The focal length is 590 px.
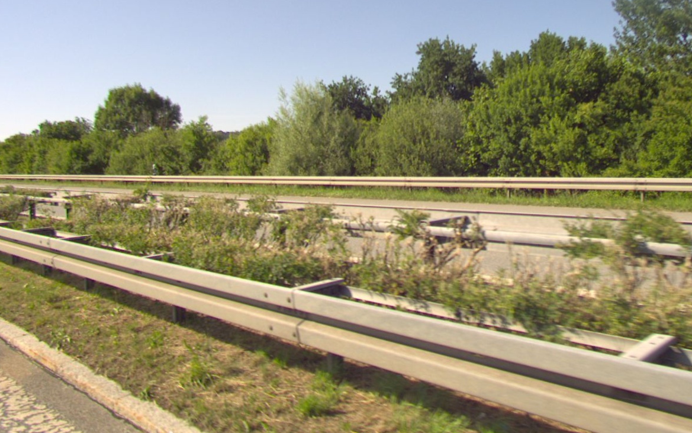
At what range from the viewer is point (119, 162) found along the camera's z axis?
152ft

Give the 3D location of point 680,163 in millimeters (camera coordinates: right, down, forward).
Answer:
(9602, -1440, 16042)

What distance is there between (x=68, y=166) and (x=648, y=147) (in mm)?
49769

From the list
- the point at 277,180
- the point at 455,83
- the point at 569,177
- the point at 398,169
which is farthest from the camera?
the point at 455,83

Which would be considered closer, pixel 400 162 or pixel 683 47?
pixel 400 162

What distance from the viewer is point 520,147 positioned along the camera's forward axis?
20480 millimetres

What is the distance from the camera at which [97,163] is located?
2135 inches

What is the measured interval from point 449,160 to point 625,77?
23.2 feet

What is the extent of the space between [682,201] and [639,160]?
13.6 feet

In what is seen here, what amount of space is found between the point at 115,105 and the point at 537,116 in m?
67.6

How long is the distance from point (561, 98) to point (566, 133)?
1.37 metres

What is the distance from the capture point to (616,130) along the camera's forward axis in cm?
1861

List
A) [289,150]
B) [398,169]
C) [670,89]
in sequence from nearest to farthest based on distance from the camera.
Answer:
1. [670,89]
2. [398,169]
3. [289,150]

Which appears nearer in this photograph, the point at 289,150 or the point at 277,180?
the point at 277,180

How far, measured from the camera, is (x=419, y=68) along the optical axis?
143ft

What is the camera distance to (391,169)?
24135mm

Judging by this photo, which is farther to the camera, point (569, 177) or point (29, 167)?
point (29, 167)

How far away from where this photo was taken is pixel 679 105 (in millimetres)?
16952

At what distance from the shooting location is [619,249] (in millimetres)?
3375

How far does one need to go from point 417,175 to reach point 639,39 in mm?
17798

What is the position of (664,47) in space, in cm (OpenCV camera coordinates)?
(1570, -807, 2714)

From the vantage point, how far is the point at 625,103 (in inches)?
762

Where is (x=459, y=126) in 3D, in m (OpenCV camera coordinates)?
(4.57, -3.53, 23.34)
